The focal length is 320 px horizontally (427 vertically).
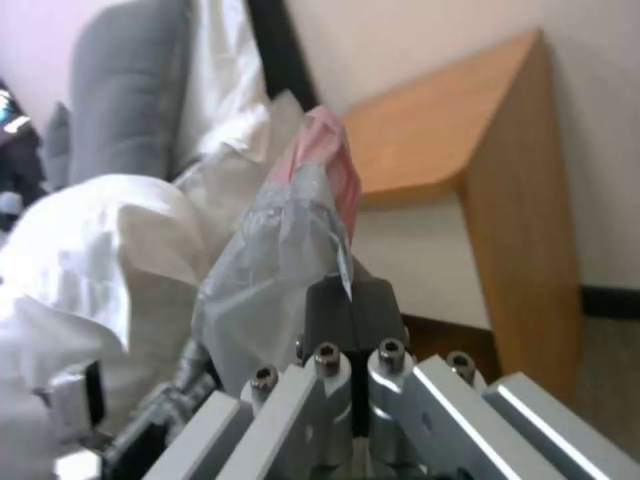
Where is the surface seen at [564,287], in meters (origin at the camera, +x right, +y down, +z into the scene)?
(0.426, 0.065, 0.565)

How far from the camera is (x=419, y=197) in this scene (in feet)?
1.078

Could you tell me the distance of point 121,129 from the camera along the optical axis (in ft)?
2.063

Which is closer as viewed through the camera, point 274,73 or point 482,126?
point 482,126

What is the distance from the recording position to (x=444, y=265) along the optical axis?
1.251 ft

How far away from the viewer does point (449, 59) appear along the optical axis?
597 millimetres

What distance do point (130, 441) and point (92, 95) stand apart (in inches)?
23.94

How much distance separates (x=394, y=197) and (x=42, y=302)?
46.3cm

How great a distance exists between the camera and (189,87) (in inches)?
28.15

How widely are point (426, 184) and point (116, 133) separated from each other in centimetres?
60.0

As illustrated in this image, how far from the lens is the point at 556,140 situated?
20.74 inches

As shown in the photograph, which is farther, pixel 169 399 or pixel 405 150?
pixel 405 150

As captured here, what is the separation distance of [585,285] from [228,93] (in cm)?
79.4

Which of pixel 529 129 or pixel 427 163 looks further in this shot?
pixel 529 129

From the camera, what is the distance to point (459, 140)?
0.354 meters

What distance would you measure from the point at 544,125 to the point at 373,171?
0.946ft

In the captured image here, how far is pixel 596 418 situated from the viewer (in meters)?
0.530

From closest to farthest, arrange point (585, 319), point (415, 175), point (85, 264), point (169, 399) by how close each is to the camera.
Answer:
1. point (169, 399)
2. point (415, 175)
3. point (85, 264)
4. point (585, 319)

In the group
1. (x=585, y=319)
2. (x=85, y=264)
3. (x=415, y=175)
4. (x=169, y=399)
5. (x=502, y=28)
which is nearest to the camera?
(x=169, y=399)

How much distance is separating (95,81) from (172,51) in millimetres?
155

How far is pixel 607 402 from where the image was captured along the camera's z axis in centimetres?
53.7

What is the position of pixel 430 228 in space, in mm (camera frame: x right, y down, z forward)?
(123, -8, 368)

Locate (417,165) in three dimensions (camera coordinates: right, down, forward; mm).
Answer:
(106, -61, 361)
